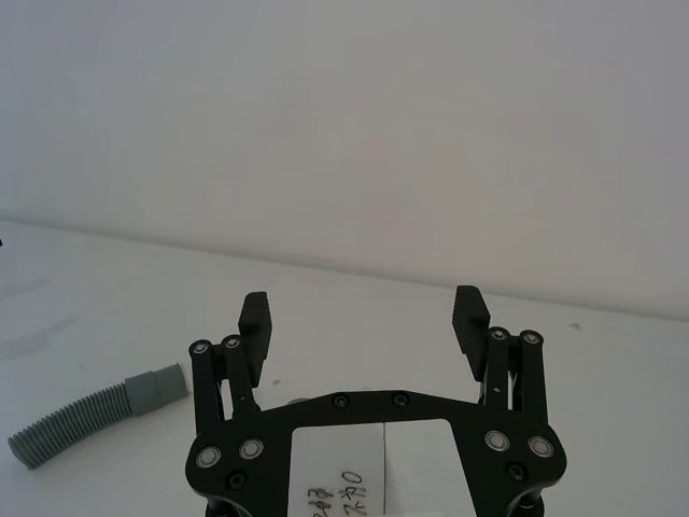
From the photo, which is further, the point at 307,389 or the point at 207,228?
the point at 207,228

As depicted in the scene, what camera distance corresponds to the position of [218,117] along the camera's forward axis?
0.445m

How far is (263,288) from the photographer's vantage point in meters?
0.466

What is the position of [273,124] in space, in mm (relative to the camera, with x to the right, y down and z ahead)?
(-75, -138, 434)

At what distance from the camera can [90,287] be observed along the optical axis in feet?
1.461

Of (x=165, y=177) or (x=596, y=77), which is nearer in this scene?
(x=596, y=77)

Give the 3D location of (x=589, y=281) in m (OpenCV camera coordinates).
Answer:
(0.253, 0.024, 0.437)

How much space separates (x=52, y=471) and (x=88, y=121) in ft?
1.210

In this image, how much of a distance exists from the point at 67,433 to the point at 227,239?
0.933ft

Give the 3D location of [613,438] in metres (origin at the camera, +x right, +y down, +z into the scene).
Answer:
(0.184, 0.124, 0.288)

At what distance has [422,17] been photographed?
0.353 meters

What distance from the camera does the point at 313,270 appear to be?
0.496 meters

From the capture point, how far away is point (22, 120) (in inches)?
19.10

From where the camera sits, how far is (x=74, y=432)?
0.917ft

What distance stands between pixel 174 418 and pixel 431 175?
0.310 metres

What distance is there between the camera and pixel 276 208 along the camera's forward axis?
0.485 m

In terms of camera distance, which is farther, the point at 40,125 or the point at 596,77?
the point at 40,125

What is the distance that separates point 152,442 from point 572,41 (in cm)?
44.2

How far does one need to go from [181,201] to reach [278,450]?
0.455 metres

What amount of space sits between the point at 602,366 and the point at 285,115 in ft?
1.220

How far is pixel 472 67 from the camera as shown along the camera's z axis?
14.32 inches
